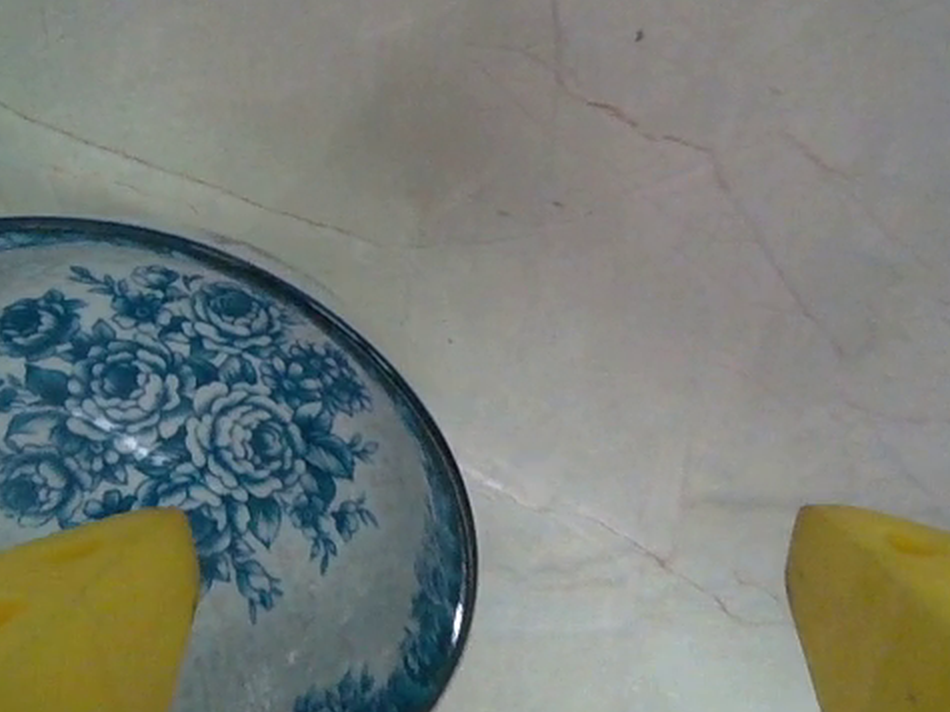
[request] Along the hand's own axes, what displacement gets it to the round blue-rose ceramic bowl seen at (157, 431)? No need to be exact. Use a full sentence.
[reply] In the gripper's frame, the offset from the fingertips to the round blue-rose ceramic bowl seen at (157, 431) is 0.07 meters left, 0.03 meters down and 0.06 meters forward.
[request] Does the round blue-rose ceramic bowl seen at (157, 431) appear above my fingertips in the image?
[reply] Yes.
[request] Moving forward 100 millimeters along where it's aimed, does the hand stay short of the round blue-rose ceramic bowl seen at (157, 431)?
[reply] no
